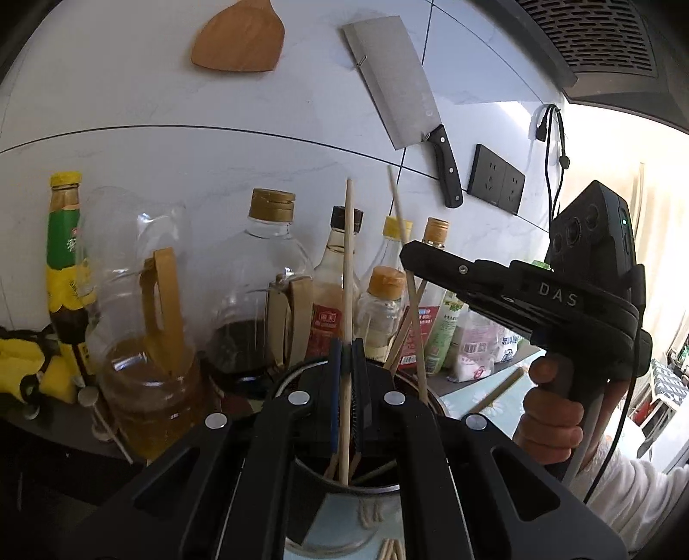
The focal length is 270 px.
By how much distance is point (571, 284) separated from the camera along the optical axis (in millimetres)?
87

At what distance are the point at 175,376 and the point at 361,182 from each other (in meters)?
0.285

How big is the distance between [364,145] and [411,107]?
85 mm

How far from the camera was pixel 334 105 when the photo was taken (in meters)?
0.254

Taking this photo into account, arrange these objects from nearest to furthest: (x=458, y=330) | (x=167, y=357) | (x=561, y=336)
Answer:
(x=561, y=336), (x=167, y=357), (x=458, y=330)

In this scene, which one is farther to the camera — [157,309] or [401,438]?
[157,309]

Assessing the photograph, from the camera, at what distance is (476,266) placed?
0.433 ft

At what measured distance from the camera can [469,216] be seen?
0.403 m

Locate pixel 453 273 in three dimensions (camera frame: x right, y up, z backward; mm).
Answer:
(63, 4, -143)

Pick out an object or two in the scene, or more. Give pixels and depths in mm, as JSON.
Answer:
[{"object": "utensil holder", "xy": [345, 489], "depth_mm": 88}]

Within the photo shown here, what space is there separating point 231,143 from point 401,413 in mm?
275

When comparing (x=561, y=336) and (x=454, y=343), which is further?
(x=454, y=343)

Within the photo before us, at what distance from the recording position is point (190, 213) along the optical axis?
0.242 metres

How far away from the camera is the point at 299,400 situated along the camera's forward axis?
3.07 inches

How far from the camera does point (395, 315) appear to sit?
0.868 feet

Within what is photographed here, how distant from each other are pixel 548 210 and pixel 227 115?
71.9 cm

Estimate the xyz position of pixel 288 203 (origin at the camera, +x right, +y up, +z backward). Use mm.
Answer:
(-42, 58, -193)

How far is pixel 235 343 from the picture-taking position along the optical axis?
0.225m
